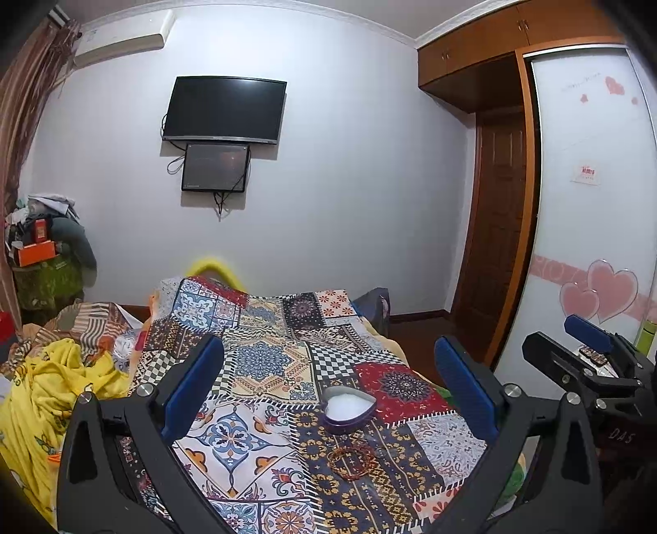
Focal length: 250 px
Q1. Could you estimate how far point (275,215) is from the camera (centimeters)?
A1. 154.4

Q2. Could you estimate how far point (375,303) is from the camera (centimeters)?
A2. 167.7

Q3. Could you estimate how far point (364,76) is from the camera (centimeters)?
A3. 146.4

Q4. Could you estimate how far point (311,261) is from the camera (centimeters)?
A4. 170.7

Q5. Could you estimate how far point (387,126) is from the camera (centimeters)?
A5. 163.2

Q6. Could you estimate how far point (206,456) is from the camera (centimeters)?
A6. 22.7

